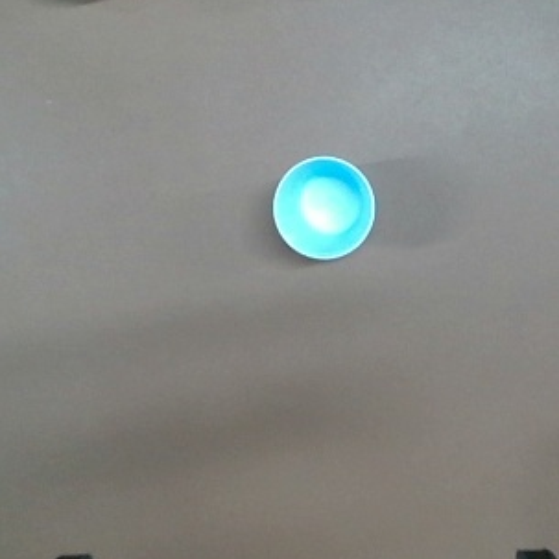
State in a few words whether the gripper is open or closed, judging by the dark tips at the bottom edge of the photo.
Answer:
wide open
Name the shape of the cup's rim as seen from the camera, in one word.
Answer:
circle
How wide is the sky-blue cup at (323, 207) where the fingers would close on it? Give it in cm. Format: JSON
Answer:
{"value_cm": 8.3}
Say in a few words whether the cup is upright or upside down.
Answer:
upright
